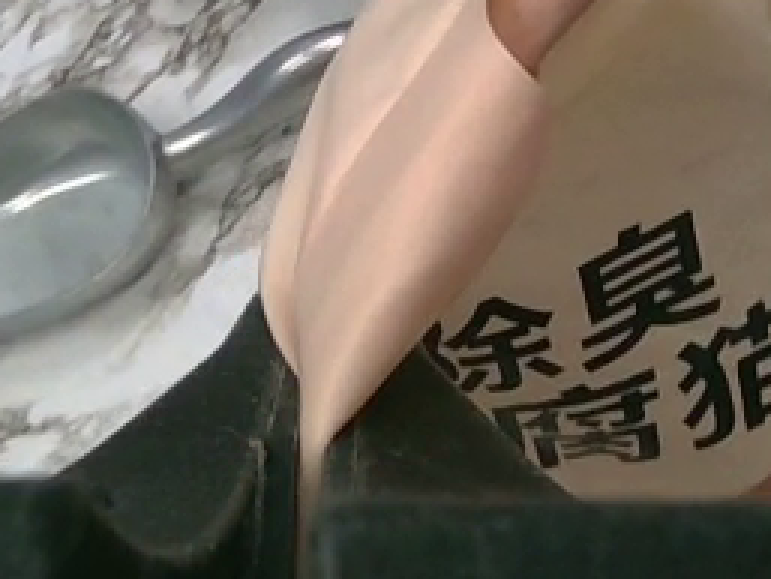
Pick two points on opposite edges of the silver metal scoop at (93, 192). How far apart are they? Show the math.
Physical span ≈ 7.6 cm
Endpoints: (45, 96), (137, 278)
Apparent span = √((137 - 45)² + (278 - 96)²) = 204 px
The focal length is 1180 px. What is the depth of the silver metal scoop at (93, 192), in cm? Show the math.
Distance = focal length · physical span / apparent span = 1180 · 7.6 / 204 = 44.0 cm
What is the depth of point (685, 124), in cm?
14.2
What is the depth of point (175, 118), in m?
0.465
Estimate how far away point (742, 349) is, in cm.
16.1
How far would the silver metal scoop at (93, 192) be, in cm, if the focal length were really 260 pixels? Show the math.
Distance = focal length · physical span / apparent span = 260 · 7.6 / 204 = 9.7 cm
